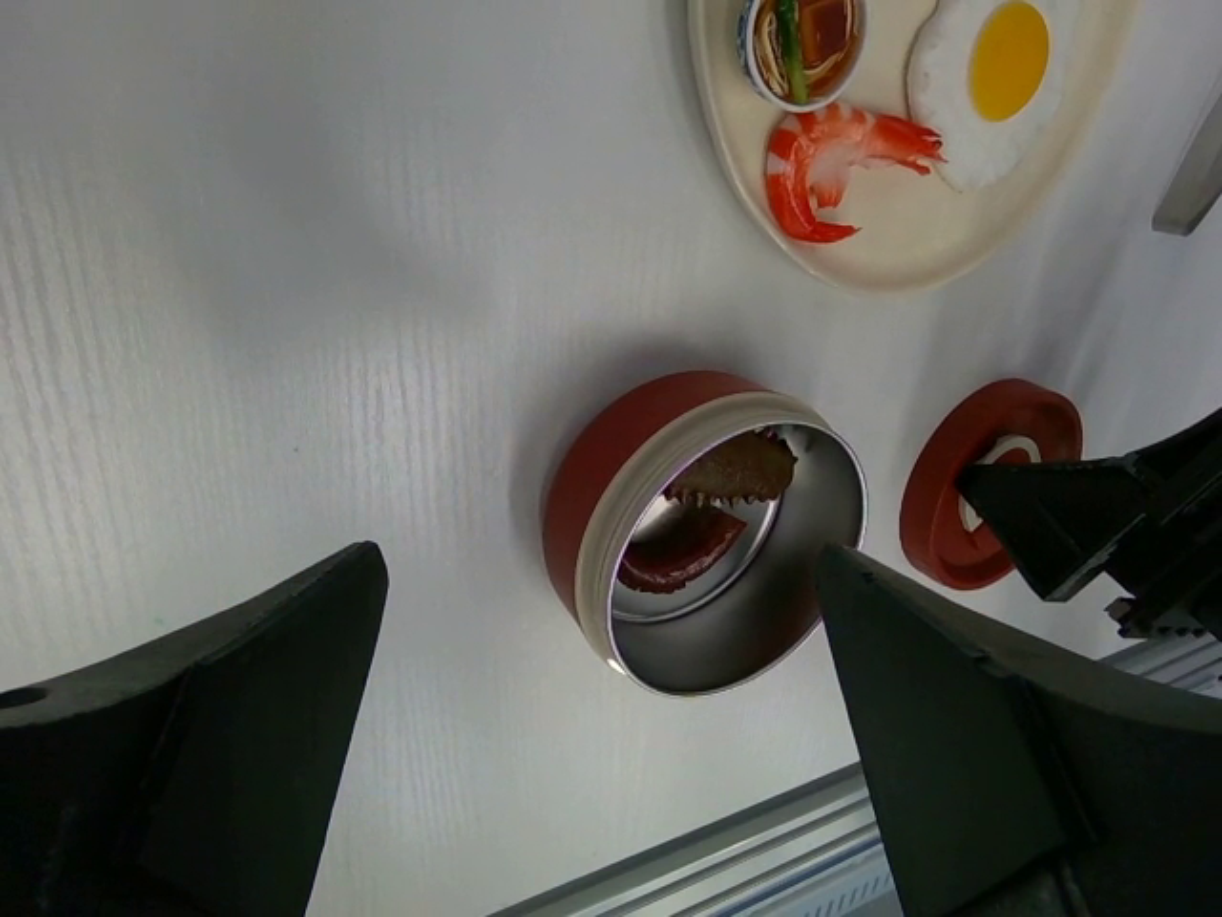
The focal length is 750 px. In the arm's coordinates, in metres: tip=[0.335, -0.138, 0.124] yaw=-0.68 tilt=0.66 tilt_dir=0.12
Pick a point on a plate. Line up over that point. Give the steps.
Plate: pixel (927, 234)
Where the gripper would land: (442, 399)
Gap right in the picture ≈ 0.202 m
Gap up in the picture ≈ 0.045 m
Picture right, in the arm's axes = (cos(yaw), sin(yaw)) = (cos(-0.68), sin(-0.68)) = (0.778, -0.629)
Picture up, in the arm's axes = (-sin(yaw), cos(yaw)) = (0.629, 0.778)
Move = gap right × picture right + gap up × picture up = 0.202 × (0.778, -0.629) + 0.045 × (0.629, 0.778) = (0.185, -0.092) m
New position = tip + move = (0.335, -0.138) + (0.185, -0.092) = (0.520, -0.230) m
Distance to move = √(0.185² + (-0.092)²) = 0.207 m
Already lined up (within 0.02 m)? 0.207 ≥ 0.02, so no
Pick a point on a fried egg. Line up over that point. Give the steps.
Fried egg: pixel (990, 58)
Where the gripper would land: (442, 399)
Gap right in the picture ≈ 0.206 m
Gap up in the picture ≈ 0.108 m
Picture right, in the arm's axes = (cos(yaw), sin(yaw)) = (cos(-0.68), sin(-0.68)) = (0.778, -0.629)
Picture up, in the arm's axes = (-sin(yaw), cos(yaw)) = (0.629, 0.778)
Move = gap right × picture right + gap up × picture up = 0.206 × (0.778, -0.629) + 0.108 × (0.629, 0.778) = (0.228, -0.046) m
New position = tip + move = (0.335, -0.138) + (0.228, -0.046) = (0.563, -0.184) m
Distance to move = √(0.228² + (-0.046)²) = 0.233 m
Already lined up (within 0.02 m)? 0.233 ≥ 0.02, so no
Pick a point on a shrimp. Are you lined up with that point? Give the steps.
Shrimp: pixel (812, 144)
Where the gripper would land: (442, 399)
Gap right in the picture ≈ 0.126 m
Gap up in the picture ≈ 0.078 m
Picture right, in the arm's axes = (cos(yaw), sin(yaw)) = (cos(-0.68), sin(-0.68)) = (0.778, -0.629)
Picture up, in the arm's axes = (-sin(yaw), cos(yaw)) = (0.629, 0.778)
Move = gap right × picture right + gap up × picture up = 0.126 × (0.778, -0.629) + 0.078 × (0.629, 0.778) = (0.147, -0.019) m
New position = tip + move = (0.335, -0.138) + (0.147, -0.019) = (0.482, -0.157) m
Distance to move = √(0.147² + (-0.019)²) = 0.148 m
Lined up (within 0.02 m)? 0.148 ≥ 0.02, so no
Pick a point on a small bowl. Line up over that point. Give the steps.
Small bowl: pixel (707, 639)
Where the gripper would land: (442, 399)
Gap right in the picture ≈ 0.094 m
Gap up in the picture ≈ -0.108 m
Picture right, in the arm's axes = (cos(yaw), sin(yaw)) = (cos(-0.68), sin(-0.68)) = (0.778, -0.629)
Picture up, in the arm's axes = (-sin(yaw), cos(yaw)) = (0.629, 0.778)
Move = gap right × picture right + gap up × picture up = 0.094 × (0.778, -0.629) + (-0.108) × (0.629, 0.778) = (0.005, -0.143) m
New position = tip + move = (0.335, -0.138) + (0.005, -0.143) = (0.340, -0.281) m
Distance to move = √(0.005² + (-0.143)²) = 0.143 m
Already lined up (within 0.02 m)? 0.143 ≥ 0.02, so no
